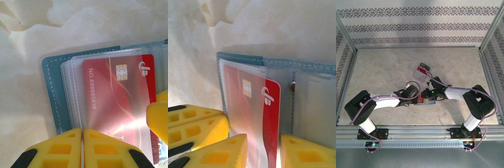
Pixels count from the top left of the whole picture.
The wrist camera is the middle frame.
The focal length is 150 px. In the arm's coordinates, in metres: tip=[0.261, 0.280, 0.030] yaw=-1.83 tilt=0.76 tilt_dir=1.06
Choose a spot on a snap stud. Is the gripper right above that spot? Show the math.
Snap stud: pixel (292, 86)
Spot straight below the gripper: (264, 140)
Error right in the image ≈ 0.011 m
Error up in the image ≈ 0.035 m
Image right, in the arm's axes = (cos(yaw), sin(yaw)) = (cos(-1.83), sin(-1.83)) = (-0.256, -0.967)
Image up, in the arm's axes = (-sin(yaw), cos(yaw)) = (0.967, -0.256)
Move = error right * image right + error up * image up = 0.011 * (-0.256, -0.967) + 0.035 * (0.967, -0.256) = (0.031, -0.020) m
Goal = tip + move = (0.261, 0.280) + (0.031, -0.020) = (0.292, 0.260) m
Distance to move = sqrt(0.031^2 + (-0.020)^2) = 0.037 m
Lined up (within 0.02 m)? 0.037 >= 0.02, so no
